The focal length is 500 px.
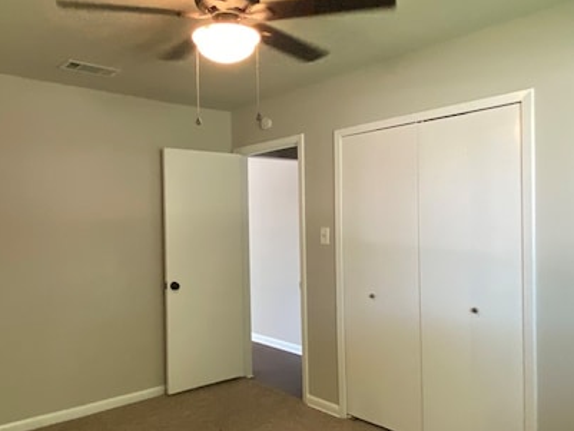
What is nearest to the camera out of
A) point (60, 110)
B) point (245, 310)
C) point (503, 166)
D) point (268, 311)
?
point (503, 166)

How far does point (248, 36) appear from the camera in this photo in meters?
1.99

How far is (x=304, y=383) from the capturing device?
389 centimetres

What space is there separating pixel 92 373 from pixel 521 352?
9.38 feet

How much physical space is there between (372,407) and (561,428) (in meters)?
1.17

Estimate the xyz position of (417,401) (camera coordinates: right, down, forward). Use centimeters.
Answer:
(81, 117, 322)

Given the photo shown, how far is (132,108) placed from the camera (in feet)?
12.9

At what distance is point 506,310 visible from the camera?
2.81 metres

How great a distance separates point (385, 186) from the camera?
3.37 metres

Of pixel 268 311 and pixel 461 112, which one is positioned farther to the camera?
pixel 268 311

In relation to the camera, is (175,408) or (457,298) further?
(175,408)

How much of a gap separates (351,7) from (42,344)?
2970 millimetres

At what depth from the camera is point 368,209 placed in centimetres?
346

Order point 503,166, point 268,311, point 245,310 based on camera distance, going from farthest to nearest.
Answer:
1. point 268,311
2. point 245,310
3. point 503,166

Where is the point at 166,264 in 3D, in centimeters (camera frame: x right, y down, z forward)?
(-98, 40, 399)

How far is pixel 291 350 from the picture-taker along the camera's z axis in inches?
220

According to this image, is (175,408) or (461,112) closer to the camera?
(461,112)

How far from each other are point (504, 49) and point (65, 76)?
2.73 metres

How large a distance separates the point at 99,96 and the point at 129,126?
320mm

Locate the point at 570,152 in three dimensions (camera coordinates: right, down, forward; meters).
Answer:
(1.36, -0.30, 2.58)

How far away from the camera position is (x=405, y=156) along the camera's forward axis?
3.26 metres

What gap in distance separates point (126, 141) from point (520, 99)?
2.72 m

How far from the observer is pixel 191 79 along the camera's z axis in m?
3.55
